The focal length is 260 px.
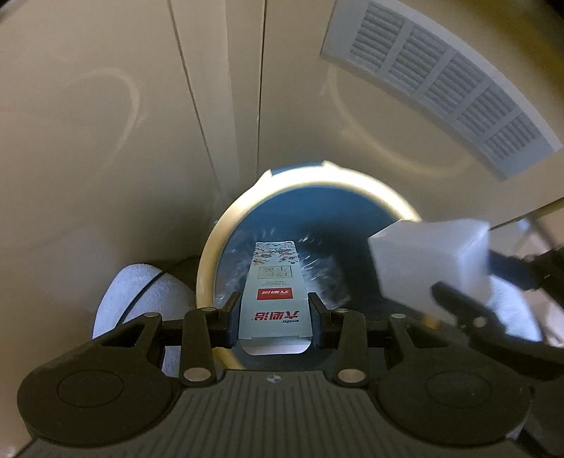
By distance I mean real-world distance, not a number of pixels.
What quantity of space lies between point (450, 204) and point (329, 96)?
0.19 meters

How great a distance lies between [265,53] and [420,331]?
10.47 inches

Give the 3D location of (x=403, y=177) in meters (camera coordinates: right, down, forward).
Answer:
(0.146, -0.072, 0.281)

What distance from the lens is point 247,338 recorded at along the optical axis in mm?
117

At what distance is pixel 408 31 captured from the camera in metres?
0.13

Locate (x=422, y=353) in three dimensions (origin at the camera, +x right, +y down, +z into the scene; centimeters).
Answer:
(4.2, 3.4, 6.4)

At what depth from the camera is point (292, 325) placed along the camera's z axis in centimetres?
12.3

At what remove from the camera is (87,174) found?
17.4 centimetres

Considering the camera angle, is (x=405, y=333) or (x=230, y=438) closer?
(x=230, y=438)

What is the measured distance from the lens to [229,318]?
104 millimetres

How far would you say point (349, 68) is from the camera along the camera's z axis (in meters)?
0.19

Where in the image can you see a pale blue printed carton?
(275, 278)

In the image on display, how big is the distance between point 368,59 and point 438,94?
6.6 centimetres

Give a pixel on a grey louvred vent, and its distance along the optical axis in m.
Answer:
(440, 77), 0.149 m

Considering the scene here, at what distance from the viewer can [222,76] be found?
10.73 inches

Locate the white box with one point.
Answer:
[430,260]

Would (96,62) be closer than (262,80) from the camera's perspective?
Yes

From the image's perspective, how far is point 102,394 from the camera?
0.144 feet

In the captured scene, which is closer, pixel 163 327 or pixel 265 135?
pixel 163 327

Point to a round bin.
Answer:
[207,260]

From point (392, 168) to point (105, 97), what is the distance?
29.6 cm
